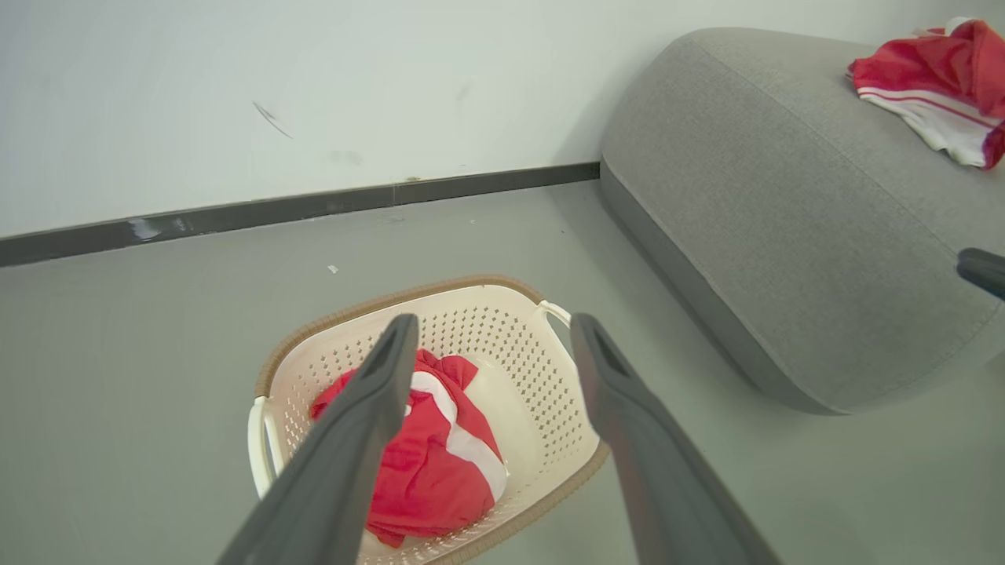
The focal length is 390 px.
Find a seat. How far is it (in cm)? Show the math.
Position in the image: (770, 195)
Endpoints: (709, 335), (905, 123)
Size in pixels = sqrt((905 - 709)^2 + (335 - 123)^2) = 289 px
Physical size: about 36.3 cm
Distance = focal length * physical size / size in pixels = 390 * 36.3 / 289 = 49.0 cm
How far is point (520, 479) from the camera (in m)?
0.425
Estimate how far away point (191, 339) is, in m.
0.460
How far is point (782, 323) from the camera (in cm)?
47.6
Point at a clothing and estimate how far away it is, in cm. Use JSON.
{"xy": [439, 463], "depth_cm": 39.5}
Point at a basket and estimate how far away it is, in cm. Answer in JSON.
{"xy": [395, 302], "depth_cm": 37.9}
